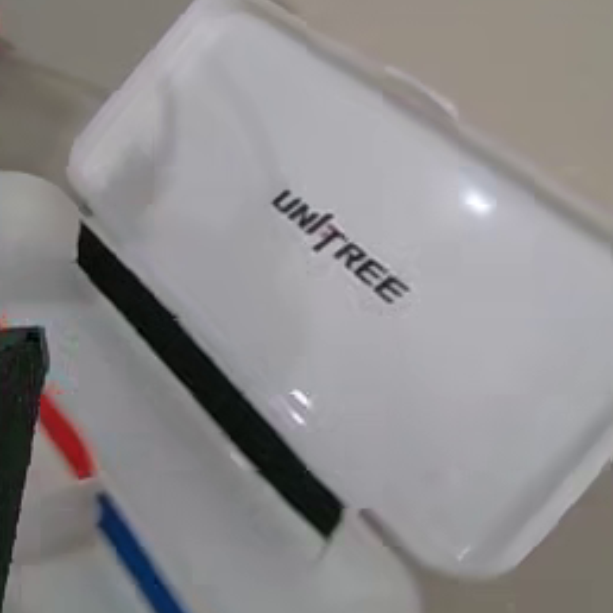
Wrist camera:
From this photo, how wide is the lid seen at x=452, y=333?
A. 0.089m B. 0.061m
A
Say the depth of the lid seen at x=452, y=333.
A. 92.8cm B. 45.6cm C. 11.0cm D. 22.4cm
D
